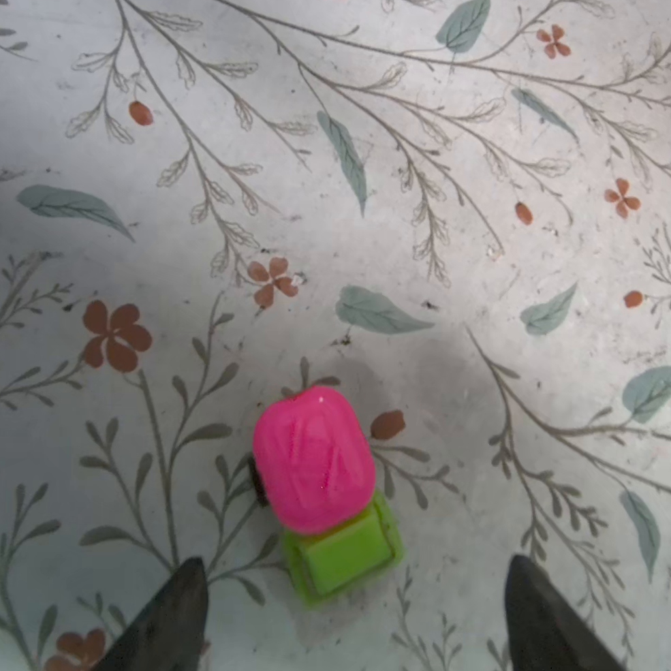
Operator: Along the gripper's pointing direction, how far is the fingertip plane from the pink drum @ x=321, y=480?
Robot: Approximately 1.5 cm.
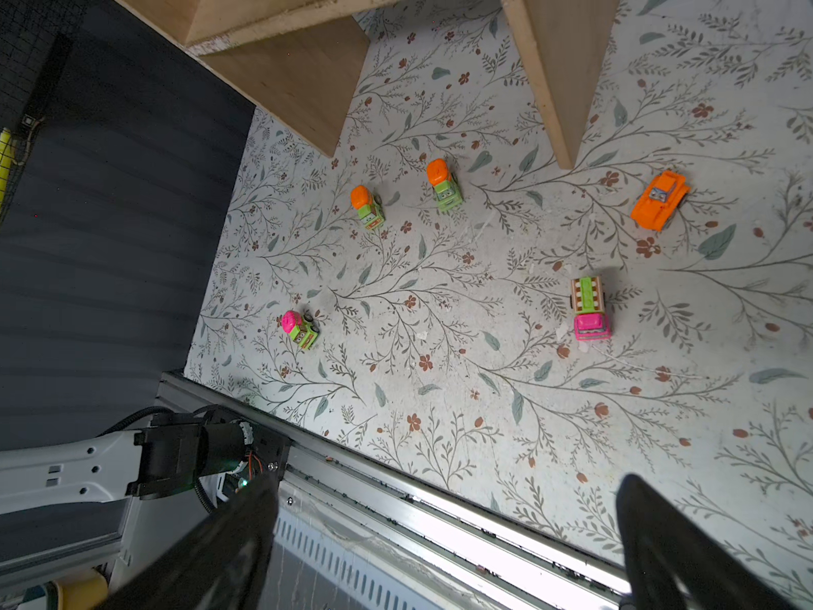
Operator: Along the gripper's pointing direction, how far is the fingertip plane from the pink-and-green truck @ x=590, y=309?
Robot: Approximately 19.3 cm.
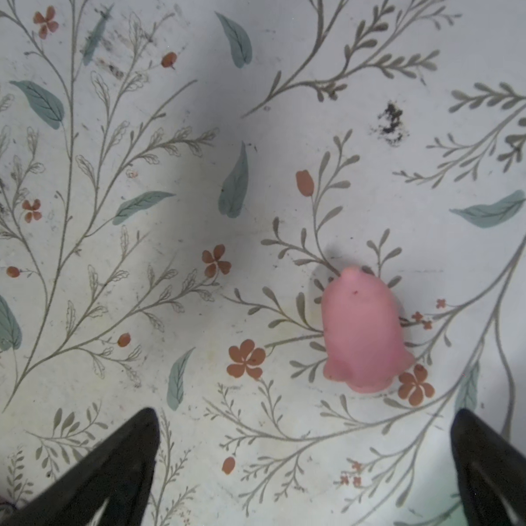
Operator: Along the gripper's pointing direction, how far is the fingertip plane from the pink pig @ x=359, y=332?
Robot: Approximately 2.2 cm.
